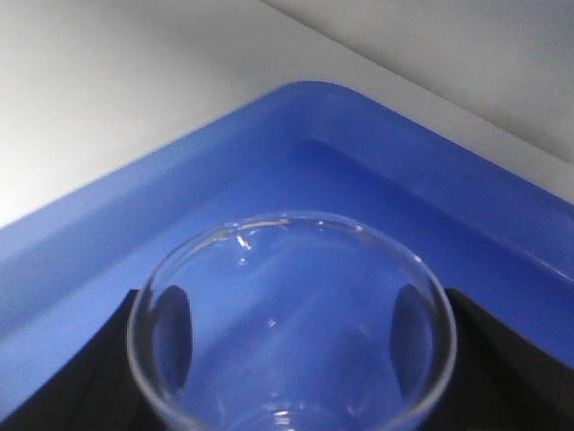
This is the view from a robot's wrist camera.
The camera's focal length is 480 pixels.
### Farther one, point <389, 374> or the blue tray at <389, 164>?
The blue tray at <389, 164>

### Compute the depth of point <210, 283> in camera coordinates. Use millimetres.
Around 143 mm

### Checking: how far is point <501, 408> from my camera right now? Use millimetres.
Around 76 mm

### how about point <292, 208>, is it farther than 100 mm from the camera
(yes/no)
Yes

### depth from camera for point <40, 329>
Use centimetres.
Around 18.9 cm

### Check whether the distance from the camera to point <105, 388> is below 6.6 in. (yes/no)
Yes

